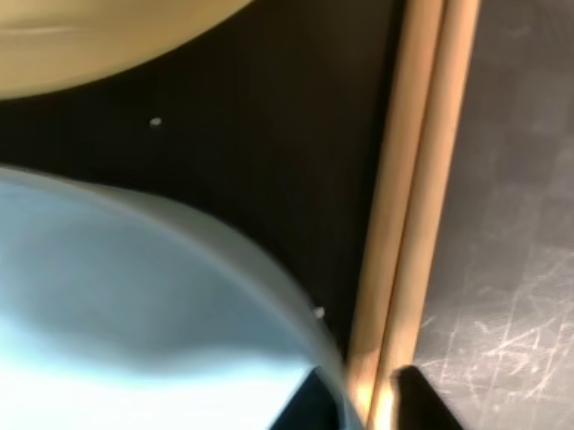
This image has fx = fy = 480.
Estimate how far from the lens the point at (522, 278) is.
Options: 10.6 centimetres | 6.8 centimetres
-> 10.6 centimetres
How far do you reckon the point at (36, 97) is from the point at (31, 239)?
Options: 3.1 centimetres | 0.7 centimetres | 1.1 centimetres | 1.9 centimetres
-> 3.1 centimetres
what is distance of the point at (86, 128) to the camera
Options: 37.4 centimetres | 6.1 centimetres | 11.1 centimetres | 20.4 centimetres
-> 11.1 centimetres
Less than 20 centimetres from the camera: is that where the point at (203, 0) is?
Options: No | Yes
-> Yes
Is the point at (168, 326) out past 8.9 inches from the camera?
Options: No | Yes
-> No
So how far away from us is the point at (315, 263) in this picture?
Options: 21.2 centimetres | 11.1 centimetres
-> 11.1 centimetres
